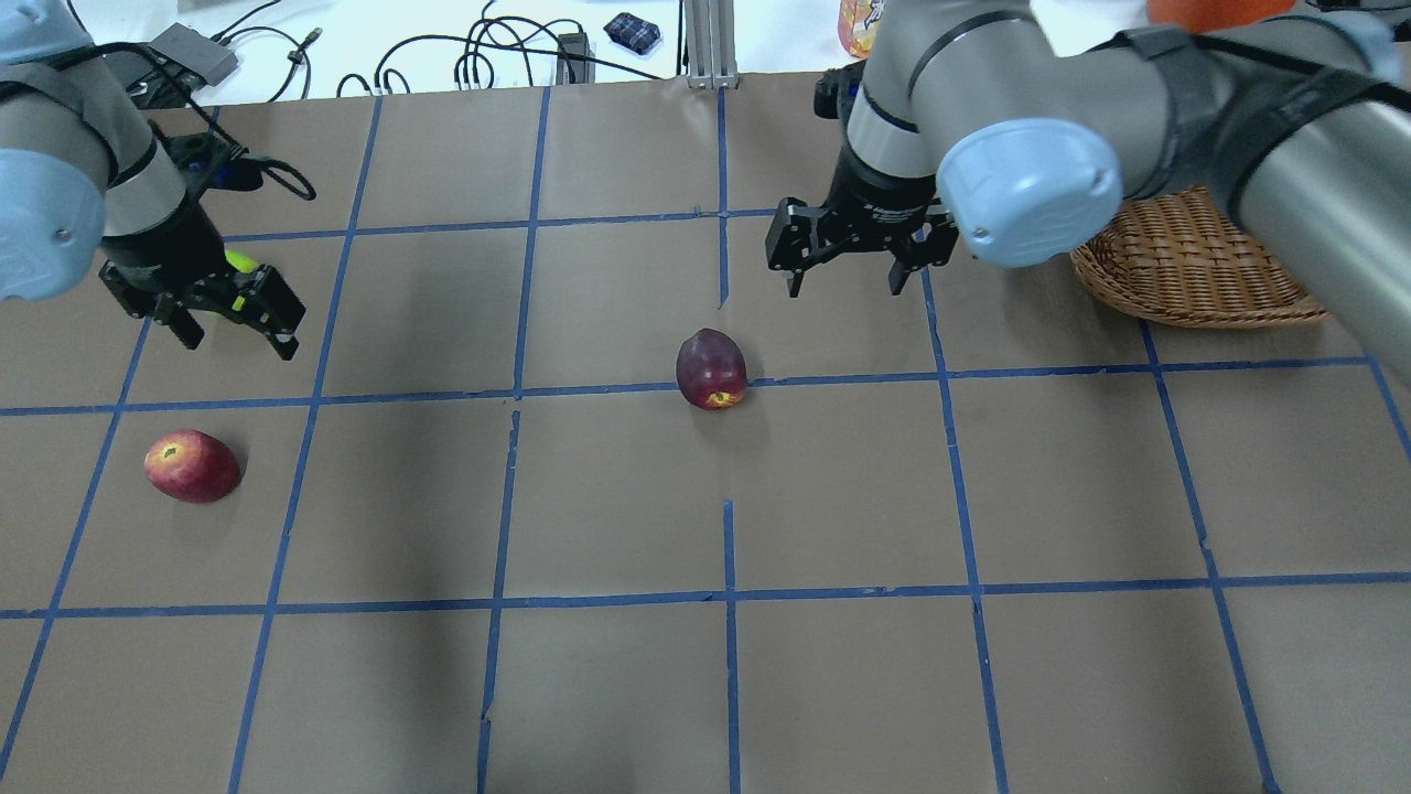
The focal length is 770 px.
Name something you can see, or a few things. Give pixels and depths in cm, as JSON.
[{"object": "aluminium frame post", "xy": [709, 24], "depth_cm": 97.3}]
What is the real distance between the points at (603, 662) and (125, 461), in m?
0.611
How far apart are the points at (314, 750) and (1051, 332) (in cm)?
89.4
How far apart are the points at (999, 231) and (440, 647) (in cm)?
66.7
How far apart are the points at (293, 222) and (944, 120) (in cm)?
92.2
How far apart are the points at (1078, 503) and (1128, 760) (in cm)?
24.3
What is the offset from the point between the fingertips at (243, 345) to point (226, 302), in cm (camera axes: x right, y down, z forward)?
2.8, -3.1, -6.9
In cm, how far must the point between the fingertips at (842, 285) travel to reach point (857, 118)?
19.8
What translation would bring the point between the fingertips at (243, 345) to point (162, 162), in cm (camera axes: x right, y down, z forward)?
4.2, -11.9, -16.3
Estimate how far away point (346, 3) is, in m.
1.305
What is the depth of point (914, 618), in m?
0.767
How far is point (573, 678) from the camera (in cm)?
76.2
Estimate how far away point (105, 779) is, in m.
0.744
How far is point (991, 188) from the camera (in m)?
0.364
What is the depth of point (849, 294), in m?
0.920
